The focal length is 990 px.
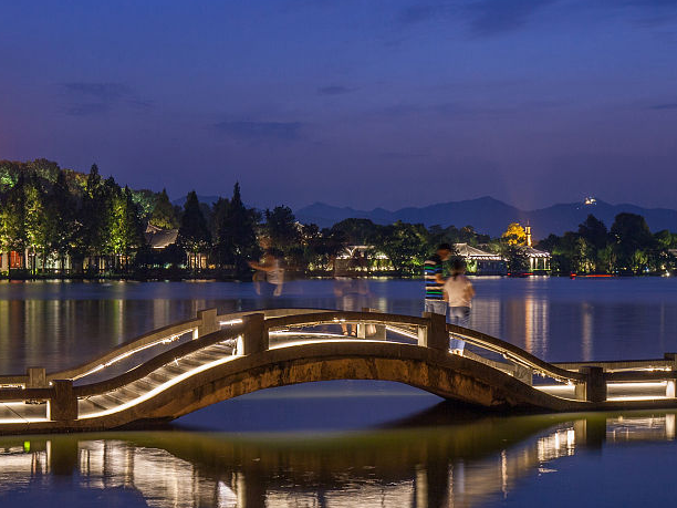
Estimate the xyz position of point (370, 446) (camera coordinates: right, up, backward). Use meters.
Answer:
(0.57, -3.52, -18.15)

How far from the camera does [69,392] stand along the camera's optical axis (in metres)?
18.0

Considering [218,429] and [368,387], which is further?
[368,387]

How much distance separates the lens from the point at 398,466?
1628cm

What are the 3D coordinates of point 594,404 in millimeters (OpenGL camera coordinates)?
(5592, -3344, -22574)

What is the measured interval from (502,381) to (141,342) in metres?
8.09

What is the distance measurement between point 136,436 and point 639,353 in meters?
31.8

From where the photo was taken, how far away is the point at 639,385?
25.8m

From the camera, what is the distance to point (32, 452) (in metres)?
16.4

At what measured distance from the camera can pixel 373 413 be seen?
74.6ft

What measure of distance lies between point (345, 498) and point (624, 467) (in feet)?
18.1

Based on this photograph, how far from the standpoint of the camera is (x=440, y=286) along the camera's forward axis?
2248 centimetres

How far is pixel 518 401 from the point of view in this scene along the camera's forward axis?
72.0 ft

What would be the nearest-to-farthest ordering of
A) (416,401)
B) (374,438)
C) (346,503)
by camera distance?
(346,503) → (374,438) → (416,401)

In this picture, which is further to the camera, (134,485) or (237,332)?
(237,332)

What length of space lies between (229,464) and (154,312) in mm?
55369

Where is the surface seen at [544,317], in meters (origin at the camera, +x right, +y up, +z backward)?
(15.15, -4.78, -75.99)

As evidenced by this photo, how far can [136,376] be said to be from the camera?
19673mm

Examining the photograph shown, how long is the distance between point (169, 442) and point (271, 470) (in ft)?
10.1

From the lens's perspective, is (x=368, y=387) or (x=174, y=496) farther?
(x=368, y=387)

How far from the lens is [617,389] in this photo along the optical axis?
82.7 ft

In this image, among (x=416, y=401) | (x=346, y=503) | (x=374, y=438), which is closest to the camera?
(x=346, y=503)

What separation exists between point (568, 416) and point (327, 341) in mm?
5692
